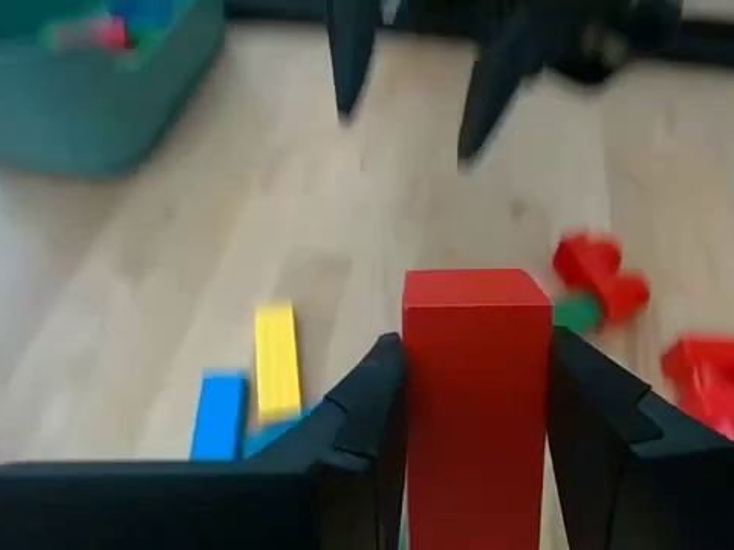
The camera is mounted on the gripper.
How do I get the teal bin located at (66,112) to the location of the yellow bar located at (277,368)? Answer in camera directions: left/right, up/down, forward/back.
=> right by 15.5cm, down by 16.6cm, back by 4.0cm
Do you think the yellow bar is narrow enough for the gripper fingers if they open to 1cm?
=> no
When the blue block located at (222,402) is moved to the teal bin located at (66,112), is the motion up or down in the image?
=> up
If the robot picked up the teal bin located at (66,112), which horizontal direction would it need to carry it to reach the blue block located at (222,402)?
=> right
